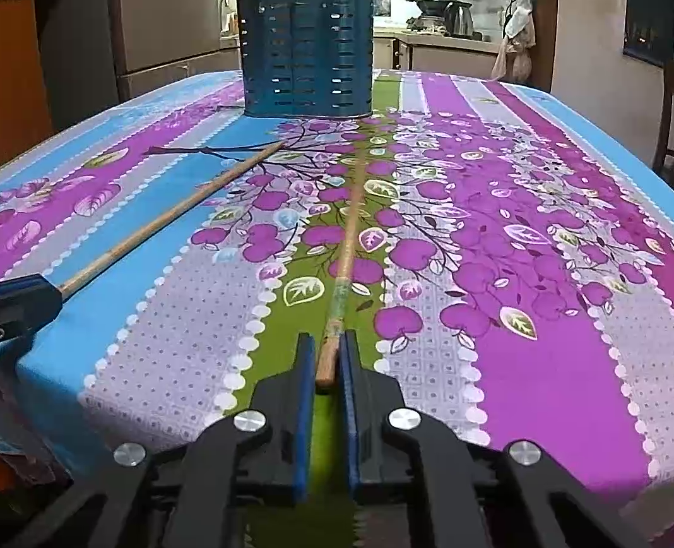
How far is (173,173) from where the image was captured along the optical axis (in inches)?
10.79

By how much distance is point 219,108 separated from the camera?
17.58 inches

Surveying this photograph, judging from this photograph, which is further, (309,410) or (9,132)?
(9,132)

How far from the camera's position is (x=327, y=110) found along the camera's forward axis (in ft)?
1.247

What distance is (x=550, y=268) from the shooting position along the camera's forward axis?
17.5 centimetres

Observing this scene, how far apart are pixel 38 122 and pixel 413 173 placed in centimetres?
106.9

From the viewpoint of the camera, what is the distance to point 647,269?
0.171 metres

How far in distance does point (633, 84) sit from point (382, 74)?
1409 millimetres

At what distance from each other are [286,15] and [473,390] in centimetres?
37.3

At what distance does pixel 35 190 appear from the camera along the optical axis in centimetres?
27.0

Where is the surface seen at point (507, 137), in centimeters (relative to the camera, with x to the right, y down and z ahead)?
(17.4, -13.6, 34.8)

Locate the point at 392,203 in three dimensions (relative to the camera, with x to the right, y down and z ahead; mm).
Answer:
(34, -42, 228)

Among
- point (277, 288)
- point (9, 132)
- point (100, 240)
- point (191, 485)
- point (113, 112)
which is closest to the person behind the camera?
point (191, 485)

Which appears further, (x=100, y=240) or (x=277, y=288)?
(x=100, y=240)

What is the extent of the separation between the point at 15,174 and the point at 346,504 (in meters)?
0.465

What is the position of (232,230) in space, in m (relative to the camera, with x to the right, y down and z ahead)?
(-0.057, -0.024, 0.205)

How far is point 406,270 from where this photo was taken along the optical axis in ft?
0.576

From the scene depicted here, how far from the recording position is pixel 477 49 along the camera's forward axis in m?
1.468

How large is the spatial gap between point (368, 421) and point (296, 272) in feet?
0.335

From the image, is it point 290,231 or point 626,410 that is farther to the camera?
point 290,231

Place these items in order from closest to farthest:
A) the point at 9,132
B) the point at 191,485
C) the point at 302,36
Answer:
1. the point at 191,485
2. the point at 302,36
3. the point at 9,132

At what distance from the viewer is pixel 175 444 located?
105 millimetres
